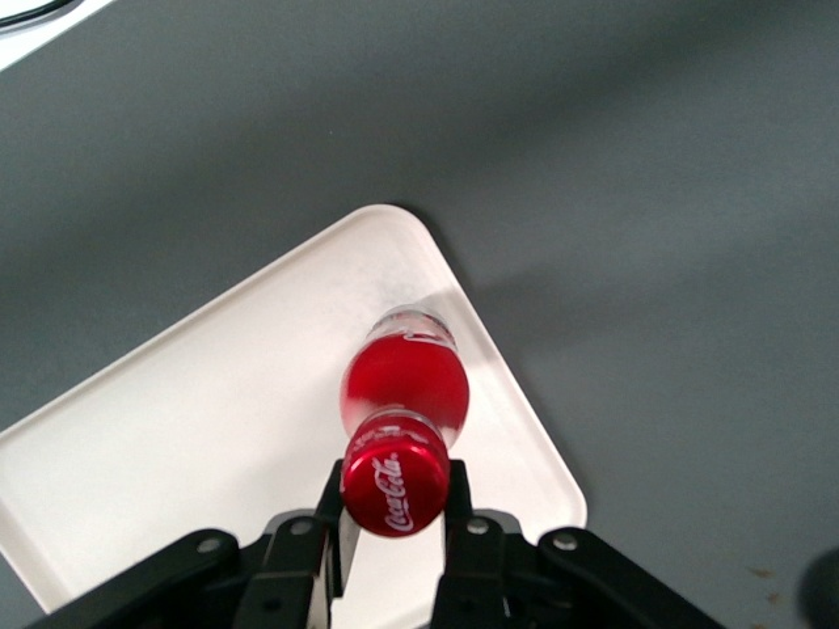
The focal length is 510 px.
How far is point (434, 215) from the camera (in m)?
0.319
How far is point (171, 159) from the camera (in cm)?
31.8
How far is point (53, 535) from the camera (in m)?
0.355
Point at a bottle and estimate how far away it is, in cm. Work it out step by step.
Position in the image: (403, 383)
Edge pixels: (342, 421), (463, 421)
Apparent size = 463 - 342 = 121 px
Physical size: about 4.4 cm
Depth = focal length * physical size / apparent size = 510 * 4.4 / 121 = 18.5 cm
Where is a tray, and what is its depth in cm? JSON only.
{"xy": [211, 426], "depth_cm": 34.1}
